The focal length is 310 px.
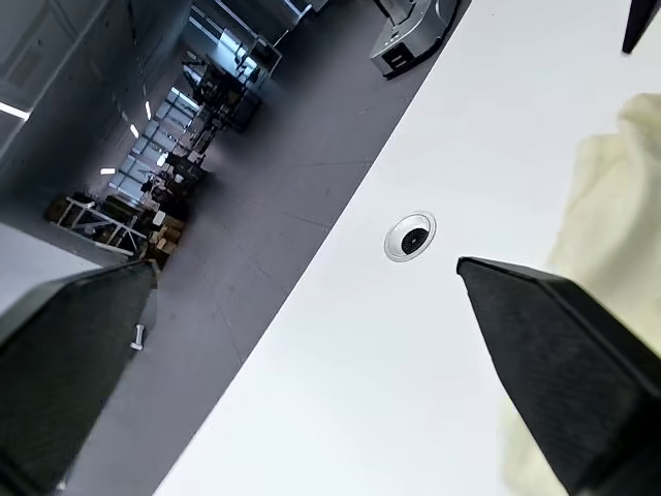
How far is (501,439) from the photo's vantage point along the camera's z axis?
196 mm

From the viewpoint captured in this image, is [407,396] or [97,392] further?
[407,396]

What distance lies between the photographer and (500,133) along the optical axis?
0.332m

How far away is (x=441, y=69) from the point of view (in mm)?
488

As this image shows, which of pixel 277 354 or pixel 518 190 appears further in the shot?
pixel 277 354

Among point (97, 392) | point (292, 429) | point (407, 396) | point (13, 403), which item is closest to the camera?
point (13, 403)

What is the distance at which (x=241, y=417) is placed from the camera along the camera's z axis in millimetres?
439

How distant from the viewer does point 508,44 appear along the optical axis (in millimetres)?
387

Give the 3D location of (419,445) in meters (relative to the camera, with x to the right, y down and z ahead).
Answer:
(0.067, 0.137, 0.234)

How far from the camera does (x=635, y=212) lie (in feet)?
0.650

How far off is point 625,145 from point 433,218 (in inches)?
6.31

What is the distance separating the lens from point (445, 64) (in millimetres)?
486

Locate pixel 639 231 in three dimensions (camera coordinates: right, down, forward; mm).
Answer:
(190, -19, 191)

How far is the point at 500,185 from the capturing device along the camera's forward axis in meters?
0.300

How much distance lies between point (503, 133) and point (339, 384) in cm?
31.4

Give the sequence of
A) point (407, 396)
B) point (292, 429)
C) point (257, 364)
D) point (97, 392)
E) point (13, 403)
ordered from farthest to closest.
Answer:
point (257, 364)
point (292, 429)
point (407, 396)
point (97, 392)
point (13, 403)

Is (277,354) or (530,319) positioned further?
(277,354)

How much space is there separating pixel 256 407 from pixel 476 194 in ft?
1.232

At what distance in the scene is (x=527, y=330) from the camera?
0.222 feet

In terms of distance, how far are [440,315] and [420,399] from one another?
0.072m

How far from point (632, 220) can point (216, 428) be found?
544 mm

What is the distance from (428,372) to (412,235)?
156 millimetres

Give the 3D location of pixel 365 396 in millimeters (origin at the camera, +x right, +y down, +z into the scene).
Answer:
(33, 127, 295)
